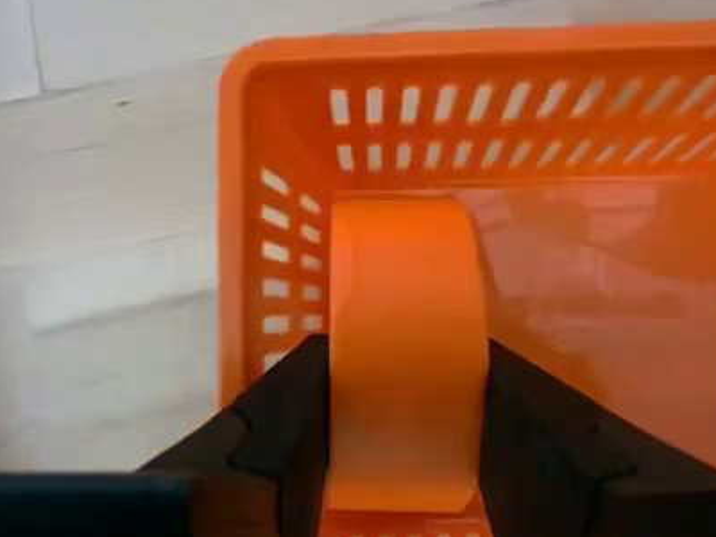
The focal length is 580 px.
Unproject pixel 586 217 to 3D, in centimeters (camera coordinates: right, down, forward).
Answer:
(5.9, -1.3, 15.1)

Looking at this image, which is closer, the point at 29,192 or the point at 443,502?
the point at 443,502

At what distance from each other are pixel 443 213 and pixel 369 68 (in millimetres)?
27

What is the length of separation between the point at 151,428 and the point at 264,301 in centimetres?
7.2

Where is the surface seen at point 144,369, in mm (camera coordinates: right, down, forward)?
(-57, 27, 152)

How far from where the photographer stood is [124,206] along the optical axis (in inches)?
6.10

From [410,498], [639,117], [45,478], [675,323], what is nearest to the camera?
[45,478]

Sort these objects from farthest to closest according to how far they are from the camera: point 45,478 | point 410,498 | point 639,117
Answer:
point 639,117, point 410,498, point 45,478

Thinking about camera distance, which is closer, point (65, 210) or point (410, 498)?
point (410, 498)

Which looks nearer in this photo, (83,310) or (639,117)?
(639,117)

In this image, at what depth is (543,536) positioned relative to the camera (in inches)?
2.86

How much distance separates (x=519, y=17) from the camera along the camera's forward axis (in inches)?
6.14

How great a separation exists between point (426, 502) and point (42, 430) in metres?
0.11

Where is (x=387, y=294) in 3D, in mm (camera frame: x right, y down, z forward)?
(4, 4, 88)

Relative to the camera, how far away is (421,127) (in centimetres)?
11.8

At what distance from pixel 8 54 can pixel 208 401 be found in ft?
0.37

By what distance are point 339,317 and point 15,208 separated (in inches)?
4.61

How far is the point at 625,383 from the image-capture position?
148mm

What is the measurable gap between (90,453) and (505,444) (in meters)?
0.12

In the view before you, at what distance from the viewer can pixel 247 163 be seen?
9.8 centimetres

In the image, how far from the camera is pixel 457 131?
0.12 meters

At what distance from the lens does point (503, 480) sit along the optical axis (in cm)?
8.5

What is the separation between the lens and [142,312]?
0.15 m
